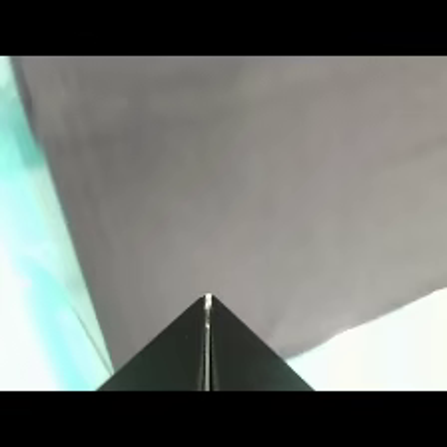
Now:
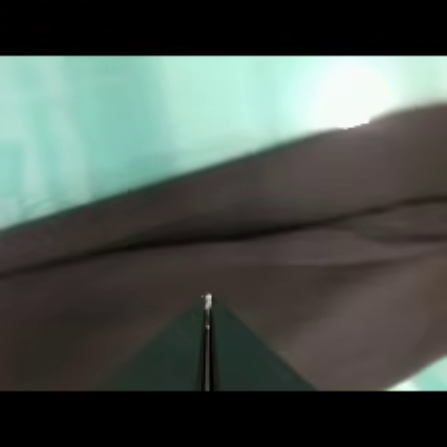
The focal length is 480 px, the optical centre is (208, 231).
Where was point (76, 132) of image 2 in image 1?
out of view
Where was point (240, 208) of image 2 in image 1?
out of view
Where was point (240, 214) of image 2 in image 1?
out of view
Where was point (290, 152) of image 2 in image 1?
out of view
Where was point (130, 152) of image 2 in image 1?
out of view
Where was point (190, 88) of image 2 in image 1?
out of view
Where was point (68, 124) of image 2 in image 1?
out of view
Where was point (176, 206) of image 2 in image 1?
out of view
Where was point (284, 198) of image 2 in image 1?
out of view
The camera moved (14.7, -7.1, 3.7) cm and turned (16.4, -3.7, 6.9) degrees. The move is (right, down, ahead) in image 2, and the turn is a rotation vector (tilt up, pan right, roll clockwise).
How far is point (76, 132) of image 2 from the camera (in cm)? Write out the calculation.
Match in image 1: out of view, so can't triangulate
Depth: about 24.6 cm
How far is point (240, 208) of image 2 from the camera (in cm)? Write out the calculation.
Match in image 1: out of view, so can't triangulate
Depth: about 28.3 cm
